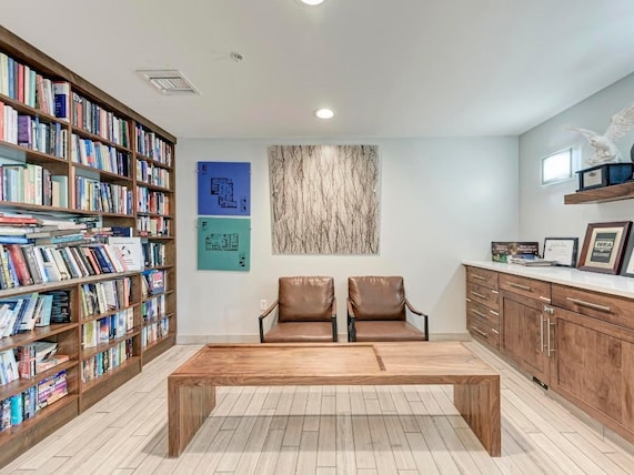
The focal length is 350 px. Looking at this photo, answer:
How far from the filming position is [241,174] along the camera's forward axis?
13.4 ft

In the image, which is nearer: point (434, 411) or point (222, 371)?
point (222, 371)

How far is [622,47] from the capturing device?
2109 millimetres

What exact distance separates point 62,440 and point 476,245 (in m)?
4.04

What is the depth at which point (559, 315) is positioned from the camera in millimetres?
2380

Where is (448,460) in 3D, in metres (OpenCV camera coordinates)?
(0.72, 1.23, 1.91)

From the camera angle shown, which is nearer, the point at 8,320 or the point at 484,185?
the point at 8,320

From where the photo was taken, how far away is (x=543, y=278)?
98.9 inches

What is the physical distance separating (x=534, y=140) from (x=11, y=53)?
4410 mm

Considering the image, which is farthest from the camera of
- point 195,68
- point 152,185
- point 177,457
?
point 152,185

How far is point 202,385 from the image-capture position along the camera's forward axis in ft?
6.59

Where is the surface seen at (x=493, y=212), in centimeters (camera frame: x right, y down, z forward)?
(206, -29, 402)

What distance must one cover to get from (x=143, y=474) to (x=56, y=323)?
1226 mm

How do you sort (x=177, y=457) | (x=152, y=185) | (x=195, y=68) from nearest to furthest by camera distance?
(x=177, y=457) → (x=195, y=68) → (x=152, y=185)

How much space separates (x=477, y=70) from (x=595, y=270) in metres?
1.80

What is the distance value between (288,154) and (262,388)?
2471 millimetres

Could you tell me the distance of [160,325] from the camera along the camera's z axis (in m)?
3.83

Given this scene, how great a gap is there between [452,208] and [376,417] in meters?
2.57

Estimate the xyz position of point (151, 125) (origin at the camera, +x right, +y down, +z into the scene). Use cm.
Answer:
(-165, -112, 360)

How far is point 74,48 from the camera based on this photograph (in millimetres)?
2225

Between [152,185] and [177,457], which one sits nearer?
[177,457]

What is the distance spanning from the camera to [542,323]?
256 cm

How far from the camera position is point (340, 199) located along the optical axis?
159 inches
